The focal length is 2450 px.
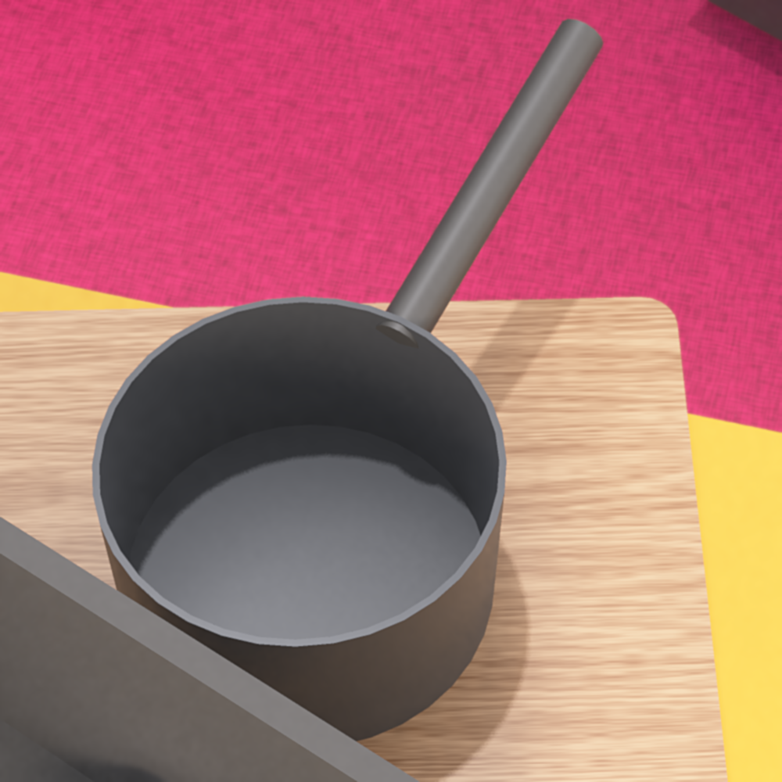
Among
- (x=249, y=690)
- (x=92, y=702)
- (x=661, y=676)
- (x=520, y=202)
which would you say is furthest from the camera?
(x=520, y=202)

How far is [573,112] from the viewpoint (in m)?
2.336

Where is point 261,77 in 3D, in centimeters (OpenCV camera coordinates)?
(-12.5, -30.3, 236.5)

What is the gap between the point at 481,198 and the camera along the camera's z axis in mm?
1066

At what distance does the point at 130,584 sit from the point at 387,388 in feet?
0.545

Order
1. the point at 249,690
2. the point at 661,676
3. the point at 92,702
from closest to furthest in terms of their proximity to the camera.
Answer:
the point at 249,690
the point at 92,702
the point at 661,676

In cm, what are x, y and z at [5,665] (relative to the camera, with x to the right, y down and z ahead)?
(-15.5, 11.0, 98.4)

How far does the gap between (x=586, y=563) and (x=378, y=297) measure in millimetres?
1144

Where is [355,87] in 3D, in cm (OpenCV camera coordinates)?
(-3.4, -29.1, 235.6)

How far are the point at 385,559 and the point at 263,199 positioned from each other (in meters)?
1.228

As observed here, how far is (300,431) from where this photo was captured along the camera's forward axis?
1.121 meters

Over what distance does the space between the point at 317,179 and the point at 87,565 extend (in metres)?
1.238

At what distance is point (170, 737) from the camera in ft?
3.034

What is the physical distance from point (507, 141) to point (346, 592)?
21.0 cm

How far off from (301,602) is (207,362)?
0.113m

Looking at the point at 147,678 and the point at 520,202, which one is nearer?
the point at 147,678

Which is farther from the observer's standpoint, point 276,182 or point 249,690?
point 276,182

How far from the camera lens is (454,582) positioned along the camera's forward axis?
97.1 centimetres

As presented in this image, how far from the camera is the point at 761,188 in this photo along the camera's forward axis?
228.2cm

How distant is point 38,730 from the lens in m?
1.020

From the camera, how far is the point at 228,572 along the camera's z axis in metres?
1.080

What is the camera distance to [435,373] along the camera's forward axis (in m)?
1.052
